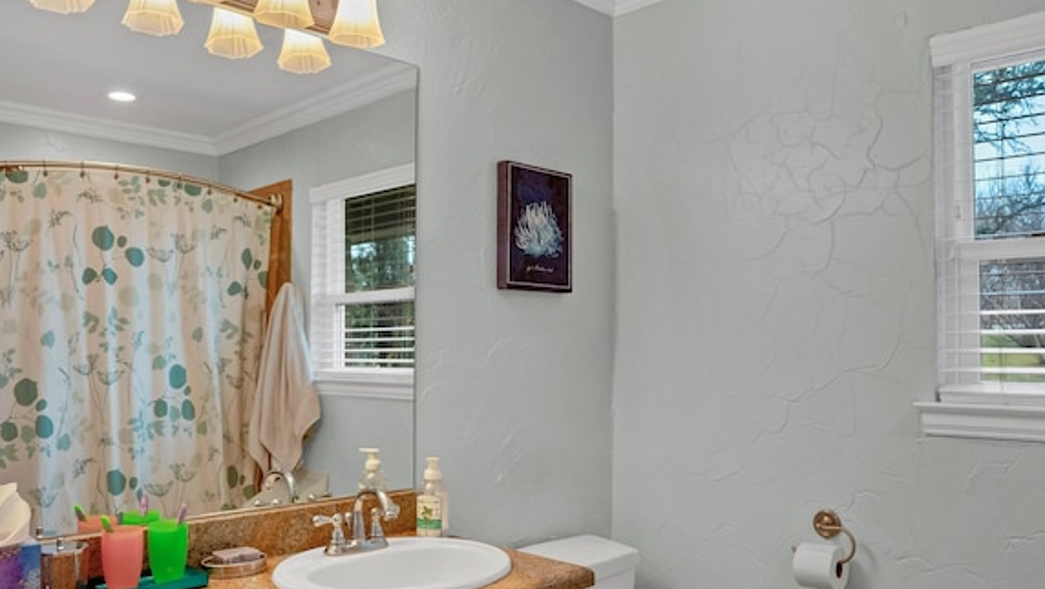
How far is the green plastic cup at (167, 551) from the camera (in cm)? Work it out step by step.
Edge pixels: (166, 519), (166, 582)
Actual size: about 12.6 cm
Apparent size = 582 - 519 = 63 px
Focal length: about 860 px
Distance from the camera = focal length * actual size / apparent size = 860 * 12.6 / 63 = 172.0 cm
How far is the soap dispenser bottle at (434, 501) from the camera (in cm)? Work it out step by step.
Edge pixels: (432, 456), (432, 536)
Actual size: about 20.5 cm
Apparent size = 536 - 456 = 80 px
Distance from the camera = focal length * actual size / apparent size = 860 * 20.5 / 80 = 220.4 cm
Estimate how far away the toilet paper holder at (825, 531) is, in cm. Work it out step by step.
Edge pixels: (792, 546), (851, 561)
Actual size: about 16.7 cm
Apparent size = sqrt((851 - 792)^2 + (561 - 546)^2) = 61 px
Distance from the camera = focal length * actual size / apparent size = 860 * 16.7 / 61 = 235.4 cm
